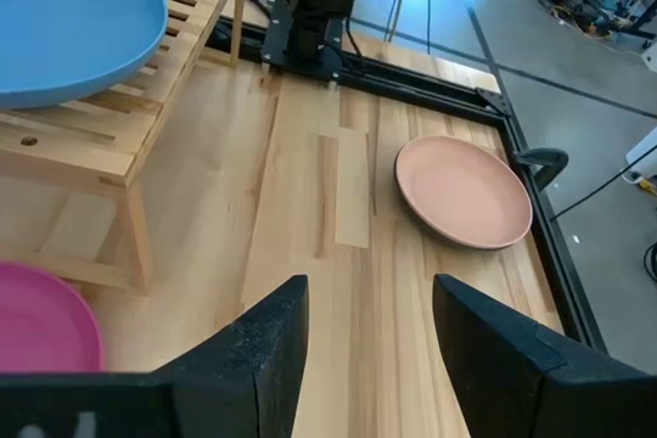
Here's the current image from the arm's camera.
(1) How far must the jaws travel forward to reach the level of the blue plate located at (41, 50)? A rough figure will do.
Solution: 19 centimeters
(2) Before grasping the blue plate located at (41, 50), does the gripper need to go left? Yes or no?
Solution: yes
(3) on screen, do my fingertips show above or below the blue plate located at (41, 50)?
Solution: below
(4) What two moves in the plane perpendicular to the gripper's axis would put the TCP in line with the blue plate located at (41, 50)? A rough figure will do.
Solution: left: 21 centimeters, up: 7 centimeters
